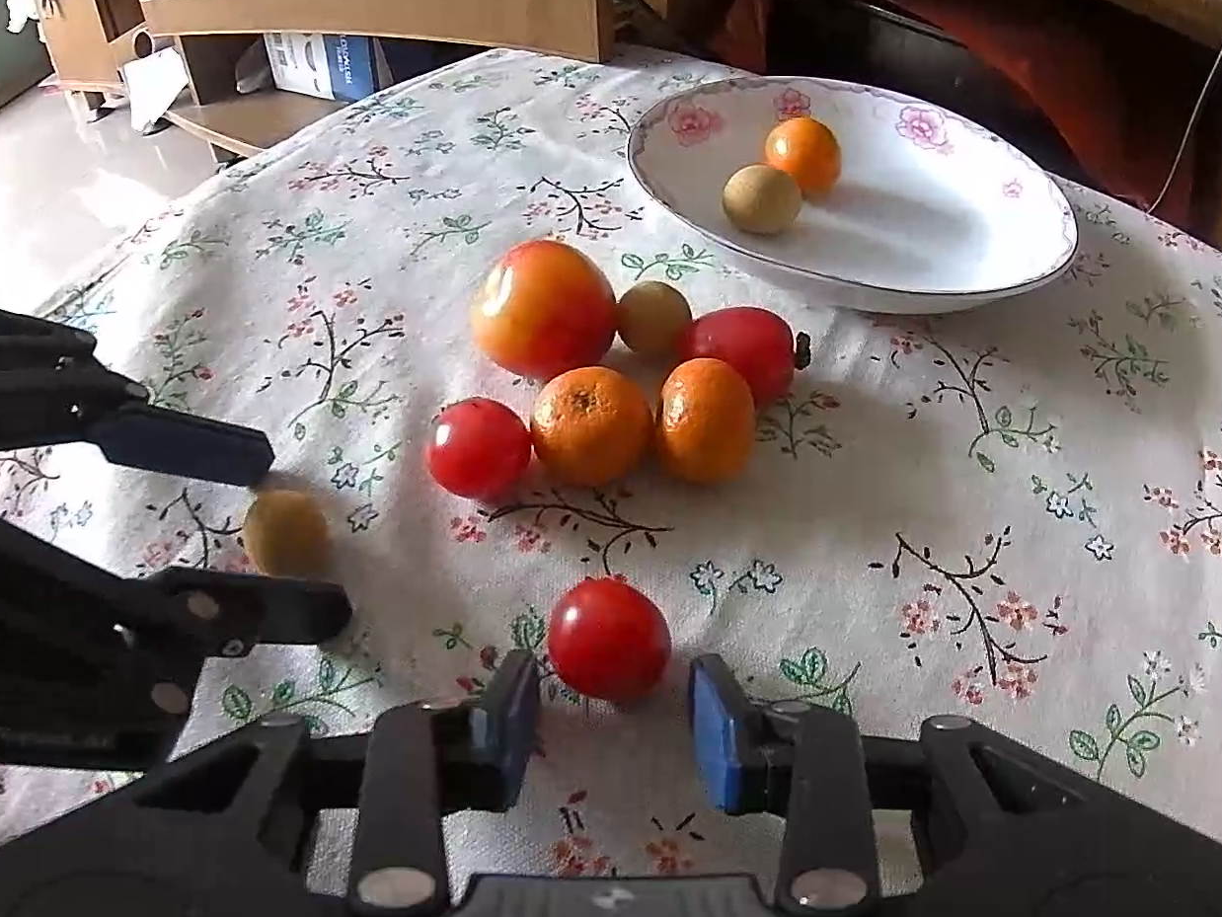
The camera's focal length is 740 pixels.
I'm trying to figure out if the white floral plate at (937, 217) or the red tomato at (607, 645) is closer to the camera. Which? the red tomato
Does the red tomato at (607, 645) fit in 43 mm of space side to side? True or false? true
